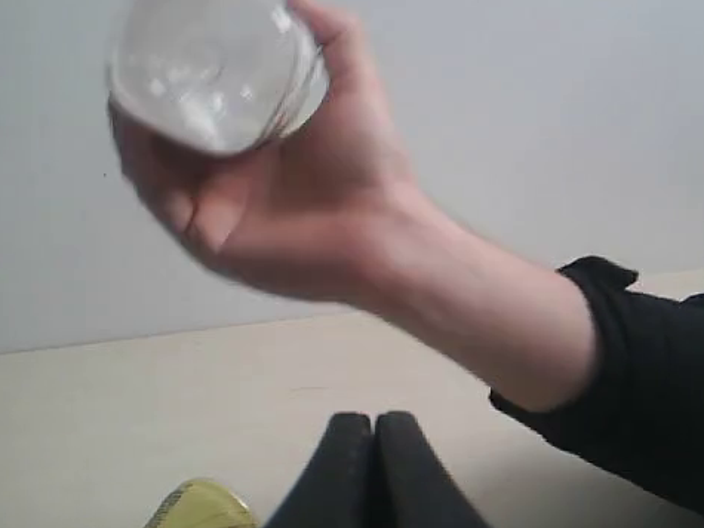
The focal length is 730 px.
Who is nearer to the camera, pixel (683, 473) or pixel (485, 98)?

Pretty sure it's pixel (683, 473).

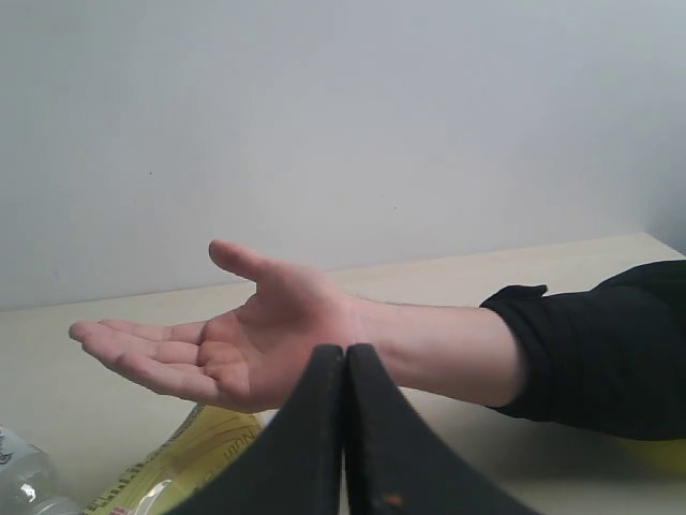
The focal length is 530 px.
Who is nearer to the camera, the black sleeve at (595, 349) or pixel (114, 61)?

Pretty sure it's the black sleeve at (595, 349).

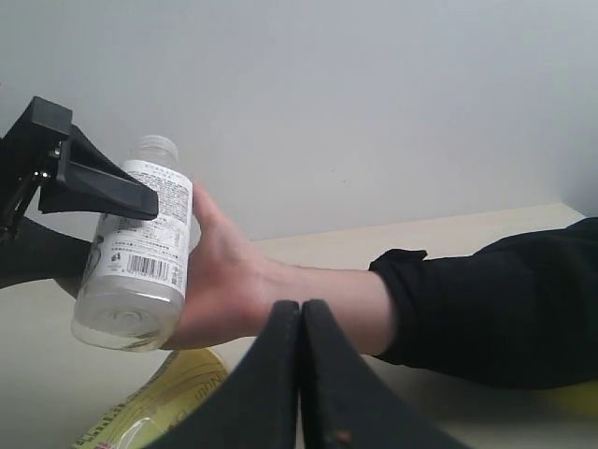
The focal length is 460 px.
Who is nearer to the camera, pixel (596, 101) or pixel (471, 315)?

Pretty sure it's pixel (471, 315).

